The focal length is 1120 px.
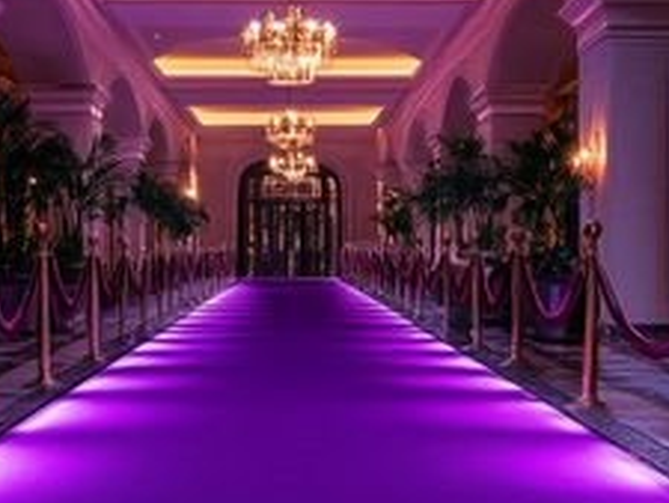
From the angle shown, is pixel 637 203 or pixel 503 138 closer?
pixel 637 203

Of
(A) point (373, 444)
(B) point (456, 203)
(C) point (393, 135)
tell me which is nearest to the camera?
(A) point (373, 444)

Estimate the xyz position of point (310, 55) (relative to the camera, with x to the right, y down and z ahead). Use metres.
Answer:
(-0.29, -2.33, 13.28)

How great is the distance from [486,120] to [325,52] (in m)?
3.27

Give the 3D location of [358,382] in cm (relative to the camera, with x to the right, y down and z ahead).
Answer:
(15, 86, 737)

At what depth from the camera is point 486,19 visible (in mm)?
14866

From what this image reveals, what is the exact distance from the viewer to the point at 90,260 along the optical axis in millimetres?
8938

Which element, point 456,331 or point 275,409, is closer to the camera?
point 275,409

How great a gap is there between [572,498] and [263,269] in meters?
28.4

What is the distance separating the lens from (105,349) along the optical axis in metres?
9.61

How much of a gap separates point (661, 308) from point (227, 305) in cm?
869

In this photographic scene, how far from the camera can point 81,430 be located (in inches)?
214

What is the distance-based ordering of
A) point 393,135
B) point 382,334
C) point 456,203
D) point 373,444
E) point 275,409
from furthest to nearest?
point 393,135, point 456,203, point 382,334, point 275,409, point 373,444

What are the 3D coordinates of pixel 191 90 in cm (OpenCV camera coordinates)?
(-309, -347, 2404)

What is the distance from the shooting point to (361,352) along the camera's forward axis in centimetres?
947

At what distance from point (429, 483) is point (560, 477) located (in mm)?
551

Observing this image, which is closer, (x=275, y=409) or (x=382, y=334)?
(x=275, y=409)

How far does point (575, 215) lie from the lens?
40.4 feet

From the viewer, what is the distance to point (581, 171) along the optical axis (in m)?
10.8

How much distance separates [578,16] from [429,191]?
21.3 feet

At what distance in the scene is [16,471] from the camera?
444 centimetres

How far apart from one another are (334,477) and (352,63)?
19047 millimetres

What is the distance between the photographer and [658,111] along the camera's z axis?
394 inches
